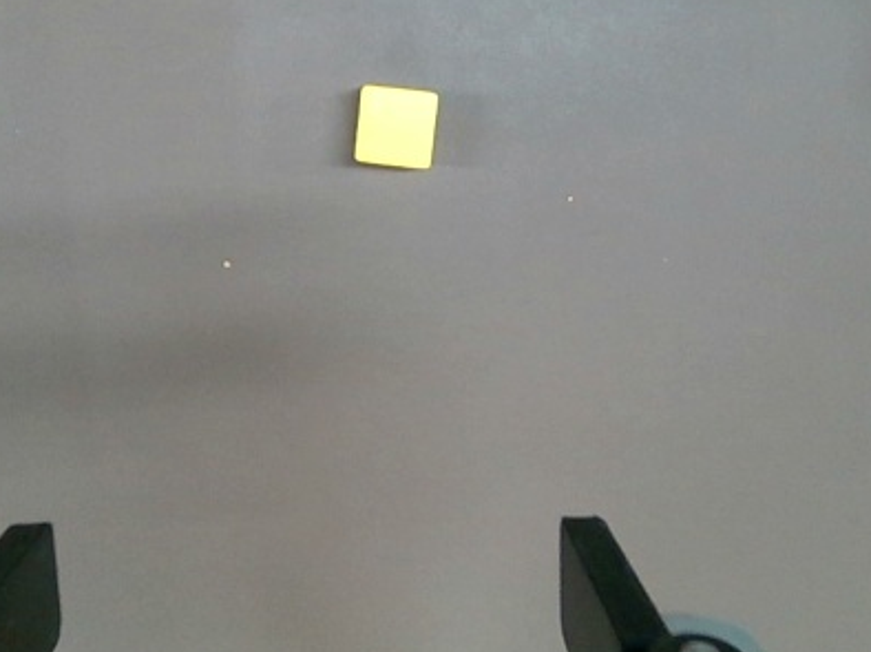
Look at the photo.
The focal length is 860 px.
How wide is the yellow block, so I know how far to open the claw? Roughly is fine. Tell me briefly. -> A grasp on the yellow block requires a jaw opening of about 53 millimeters.
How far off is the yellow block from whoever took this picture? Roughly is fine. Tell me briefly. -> The yellow block is at a depth of 555 millimeters.
